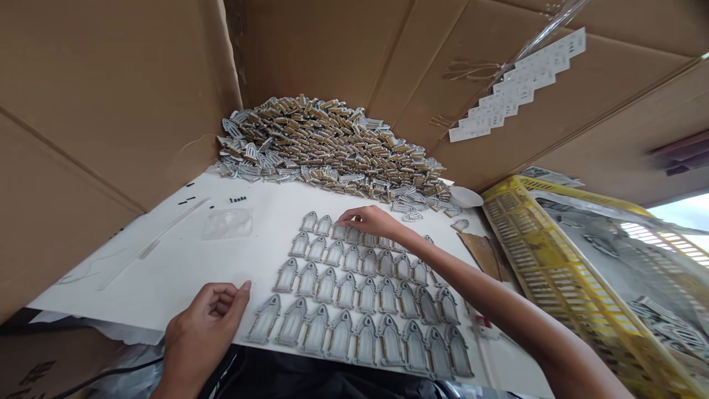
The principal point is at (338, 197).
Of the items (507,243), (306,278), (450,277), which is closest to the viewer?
(450,277)

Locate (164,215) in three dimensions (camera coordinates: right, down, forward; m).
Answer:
(-0.383, 0.052, 0.384)

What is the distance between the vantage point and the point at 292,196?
49.7 centimetres

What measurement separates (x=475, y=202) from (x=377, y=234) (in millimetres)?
470

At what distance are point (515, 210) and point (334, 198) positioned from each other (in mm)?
511

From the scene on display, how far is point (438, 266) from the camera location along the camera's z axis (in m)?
0.29

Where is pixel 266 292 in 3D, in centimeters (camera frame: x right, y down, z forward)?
(-12.6, 22.1, 30.6)

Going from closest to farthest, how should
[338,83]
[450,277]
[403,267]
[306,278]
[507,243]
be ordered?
[450,277], [306,278], [403,267], [507,243], [338,83]

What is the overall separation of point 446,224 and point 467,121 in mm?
381

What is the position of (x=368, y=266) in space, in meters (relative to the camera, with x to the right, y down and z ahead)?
(0.064, 0.198, 0.377)

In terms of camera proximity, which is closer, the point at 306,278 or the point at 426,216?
the point at 306,278

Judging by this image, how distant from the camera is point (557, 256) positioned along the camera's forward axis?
1.181 feet

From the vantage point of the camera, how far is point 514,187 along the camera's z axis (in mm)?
512

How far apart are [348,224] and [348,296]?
18.1 cm

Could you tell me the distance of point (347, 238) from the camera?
0.42 m

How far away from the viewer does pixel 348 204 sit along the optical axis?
0.52m

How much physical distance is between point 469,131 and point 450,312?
56.0 centimetres

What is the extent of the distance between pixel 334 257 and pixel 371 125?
0.46 m

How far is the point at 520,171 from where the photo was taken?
521 millimetres

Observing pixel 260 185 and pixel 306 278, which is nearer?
pixel 306 278

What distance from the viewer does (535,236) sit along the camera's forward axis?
41.9cm

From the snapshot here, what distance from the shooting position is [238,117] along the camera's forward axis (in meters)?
0.52

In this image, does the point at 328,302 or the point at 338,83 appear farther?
the point at 338,83
